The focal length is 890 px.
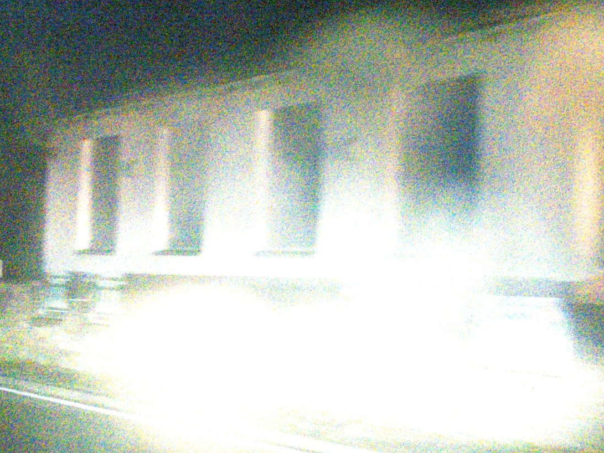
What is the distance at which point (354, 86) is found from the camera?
1079 centimetres

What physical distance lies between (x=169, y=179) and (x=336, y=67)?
3.81m

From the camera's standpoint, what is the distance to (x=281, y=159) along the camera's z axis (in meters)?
11.9

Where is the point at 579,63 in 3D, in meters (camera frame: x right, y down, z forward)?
(2.63, -1.47, 8.66)

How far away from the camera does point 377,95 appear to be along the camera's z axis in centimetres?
1050

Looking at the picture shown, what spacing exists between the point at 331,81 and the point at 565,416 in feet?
17.3

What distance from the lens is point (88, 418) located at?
1241 centimetres

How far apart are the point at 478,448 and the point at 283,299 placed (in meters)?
2.94

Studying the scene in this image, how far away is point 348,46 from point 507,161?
2358 millimetres

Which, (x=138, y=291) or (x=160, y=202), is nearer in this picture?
(x=138, y=291)

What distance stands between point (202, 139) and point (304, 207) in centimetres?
245

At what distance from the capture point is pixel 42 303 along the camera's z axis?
13714 millimetres

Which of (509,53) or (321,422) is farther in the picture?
(509,53)

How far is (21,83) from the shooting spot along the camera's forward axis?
34.3 meters

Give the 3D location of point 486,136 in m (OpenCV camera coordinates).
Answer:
(1.90, -0.88, 9.36)

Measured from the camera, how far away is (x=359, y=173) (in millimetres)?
10607

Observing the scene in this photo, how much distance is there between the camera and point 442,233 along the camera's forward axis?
993cm

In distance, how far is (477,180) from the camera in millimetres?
9704

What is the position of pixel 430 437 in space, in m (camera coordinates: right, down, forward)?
(1.13, 1.77, 7.87)

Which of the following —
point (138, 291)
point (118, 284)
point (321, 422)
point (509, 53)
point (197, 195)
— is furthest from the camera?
point (118, 284)

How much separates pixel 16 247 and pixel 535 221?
2316 cm

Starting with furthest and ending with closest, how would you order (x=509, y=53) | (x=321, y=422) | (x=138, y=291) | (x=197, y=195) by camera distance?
(x=197, y=195) → (x=138, y=291) → (x=509, y=53) → (x=321, y=422)

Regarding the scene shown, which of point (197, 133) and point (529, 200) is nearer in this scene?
point (529, 200)
